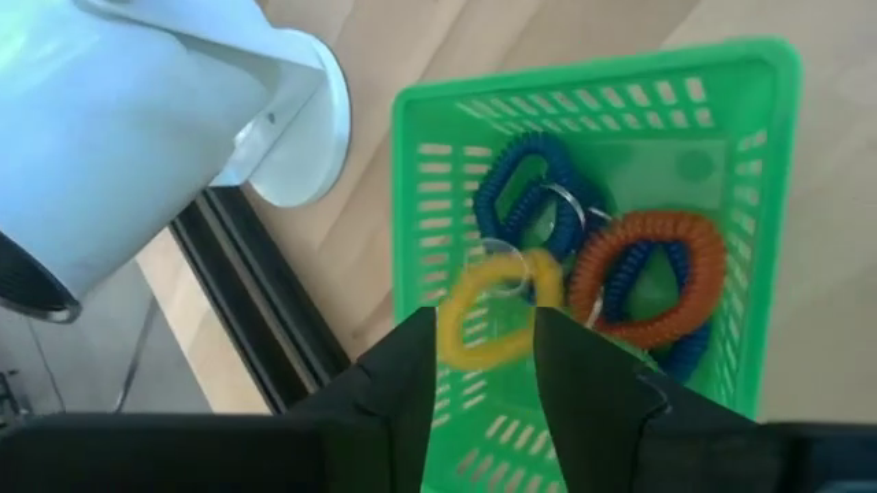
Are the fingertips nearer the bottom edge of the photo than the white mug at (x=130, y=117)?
Yes.

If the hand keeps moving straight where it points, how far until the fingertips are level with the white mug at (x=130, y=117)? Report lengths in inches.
It's 2.7 in.

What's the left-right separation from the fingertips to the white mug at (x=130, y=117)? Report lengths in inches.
For the white mug at (x=130, y=117): 4.8 in left.

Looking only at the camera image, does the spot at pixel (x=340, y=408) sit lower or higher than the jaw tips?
The spot at pixel (x=340, y=408) is lower in the camera image.

